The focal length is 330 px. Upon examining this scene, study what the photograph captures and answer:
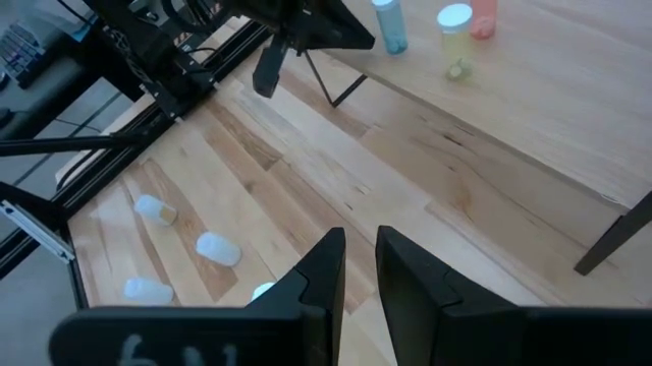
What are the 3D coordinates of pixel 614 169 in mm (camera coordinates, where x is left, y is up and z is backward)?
(-196, 12, -227)

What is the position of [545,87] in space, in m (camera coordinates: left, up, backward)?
(-0.179, 0.082, -0.274)

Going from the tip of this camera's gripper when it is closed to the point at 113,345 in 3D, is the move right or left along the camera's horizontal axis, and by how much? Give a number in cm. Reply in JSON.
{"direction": "left", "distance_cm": 3.4}

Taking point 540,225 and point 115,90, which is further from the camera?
point 115,90

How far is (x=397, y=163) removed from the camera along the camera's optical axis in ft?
1.514

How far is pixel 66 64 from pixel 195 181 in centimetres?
70.1

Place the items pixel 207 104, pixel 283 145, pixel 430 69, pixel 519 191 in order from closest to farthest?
pixel 430 69 → pixel 519 191 → pixel 283 145 → pixel 207 104

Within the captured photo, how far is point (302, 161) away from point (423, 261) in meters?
0.456

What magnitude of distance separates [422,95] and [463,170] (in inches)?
5.90

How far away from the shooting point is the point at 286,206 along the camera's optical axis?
1.619 feet

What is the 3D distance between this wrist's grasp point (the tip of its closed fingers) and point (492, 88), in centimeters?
24.9

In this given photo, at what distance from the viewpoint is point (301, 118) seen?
57.2 centimetres

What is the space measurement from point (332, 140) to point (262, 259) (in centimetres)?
20.9

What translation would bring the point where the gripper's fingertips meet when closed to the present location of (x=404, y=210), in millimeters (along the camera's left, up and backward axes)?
(-84, -13, -316)

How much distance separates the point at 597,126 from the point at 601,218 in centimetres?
15.2

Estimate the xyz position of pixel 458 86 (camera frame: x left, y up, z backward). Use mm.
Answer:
(-118, 92, -305)

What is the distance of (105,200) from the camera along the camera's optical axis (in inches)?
26.28

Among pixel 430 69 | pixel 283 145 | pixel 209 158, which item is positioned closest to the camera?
pixel 430 69

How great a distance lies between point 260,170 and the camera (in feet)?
1.801

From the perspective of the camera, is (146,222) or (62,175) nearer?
(146,222)

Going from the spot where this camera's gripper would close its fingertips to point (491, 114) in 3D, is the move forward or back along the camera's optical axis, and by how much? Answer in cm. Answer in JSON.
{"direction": "forward", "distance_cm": 17.1}

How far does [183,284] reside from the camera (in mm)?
494

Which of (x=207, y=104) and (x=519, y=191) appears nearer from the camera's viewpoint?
(x=519, y=191)

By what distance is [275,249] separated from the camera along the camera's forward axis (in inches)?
18.34

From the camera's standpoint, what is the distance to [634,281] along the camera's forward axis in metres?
0.310

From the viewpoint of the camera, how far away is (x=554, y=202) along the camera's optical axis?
0.366 metres

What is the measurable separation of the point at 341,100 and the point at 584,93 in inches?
14.01
